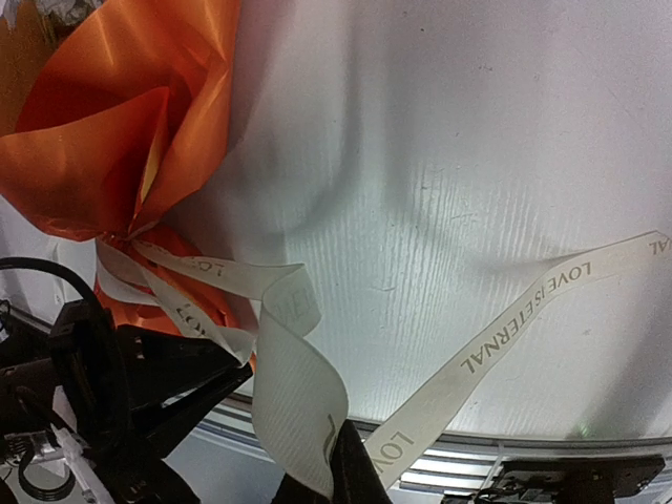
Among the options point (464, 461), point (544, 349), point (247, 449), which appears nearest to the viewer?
point (544, 349)

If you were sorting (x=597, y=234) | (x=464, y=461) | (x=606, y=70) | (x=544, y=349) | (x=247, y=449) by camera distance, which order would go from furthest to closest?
(x=247, y=449) → (x=464, y=461) → (x=544, y=349) → (x=597, y=234) → (x=606, y=70)

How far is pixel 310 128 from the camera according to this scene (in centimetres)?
20.7

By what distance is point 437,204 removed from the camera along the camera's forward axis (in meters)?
0.205

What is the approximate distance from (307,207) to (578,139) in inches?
6.74

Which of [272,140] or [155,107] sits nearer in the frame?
[155,107]

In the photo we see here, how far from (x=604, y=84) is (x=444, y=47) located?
9.4cm

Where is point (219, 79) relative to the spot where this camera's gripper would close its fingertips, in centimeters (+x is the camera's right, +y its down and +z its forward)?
(-4.6, -12.2, 3.7)

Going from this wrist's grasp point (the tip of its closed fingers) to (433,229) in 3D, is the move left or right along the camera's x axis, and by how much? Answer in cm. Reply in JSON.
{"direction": "right", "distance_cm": 6.1}

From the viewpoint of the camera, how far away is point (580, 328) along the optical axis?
0.689 ft

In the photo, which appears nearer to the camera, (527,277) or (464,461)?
(527,277)

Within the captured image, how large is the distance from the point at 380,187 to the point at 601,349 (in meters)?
0.206

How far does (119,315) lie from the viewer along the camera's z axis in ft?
0.774

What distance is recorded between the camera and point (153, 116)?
0.156m

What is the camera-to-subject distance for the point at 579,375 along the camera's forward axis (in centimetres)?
22.6

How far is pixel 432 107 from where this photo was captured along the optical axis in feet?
0.596

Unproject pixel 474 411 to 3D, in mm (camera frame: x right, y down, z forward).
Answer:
(123, 134, 269)

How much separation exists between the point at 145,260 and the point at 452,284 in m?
0.204

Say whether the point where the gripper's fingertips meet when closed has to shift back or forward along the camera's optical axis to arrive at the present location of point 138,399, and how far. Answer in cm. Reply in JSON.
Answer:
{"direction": "forward", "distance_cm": 5.2}

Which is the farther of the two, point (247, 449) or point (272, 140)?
point (247, 449)

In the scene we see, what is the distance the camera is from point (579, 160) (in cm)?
16.8

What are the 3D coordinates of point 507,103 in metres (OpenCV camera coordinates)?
(0.097, -0.081, 0.168)

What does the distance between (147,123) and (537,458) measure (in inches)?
15.73

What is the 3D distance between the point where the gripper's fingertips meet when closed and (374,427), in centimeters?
24.9

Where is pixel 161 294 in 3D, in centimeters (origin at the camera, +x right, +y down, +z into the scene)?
(-10.6, 2.7, 21.2)

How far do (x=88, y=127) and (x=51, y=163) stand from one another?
0.085 ft

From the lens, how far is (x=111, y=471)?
93 mm
